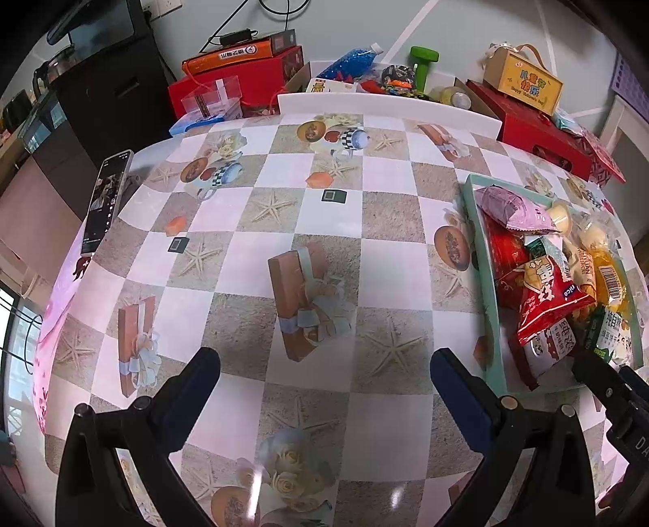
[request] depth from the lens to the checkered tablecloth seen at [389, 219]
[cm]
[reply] Roughly 23.3 cm.
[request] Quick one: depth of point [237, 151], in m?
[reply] Roughly 0.302 m.
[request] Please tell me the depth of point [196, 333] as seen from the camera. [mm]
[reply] Roughly 187 mm.
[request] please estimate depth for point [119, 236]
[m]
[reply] Roughly 0.228 m.
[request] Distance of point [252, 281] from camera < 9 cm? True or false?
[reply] False.
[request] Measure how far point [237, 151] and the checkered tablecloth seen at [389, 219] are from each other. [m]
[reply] Roughly 0.230 m.
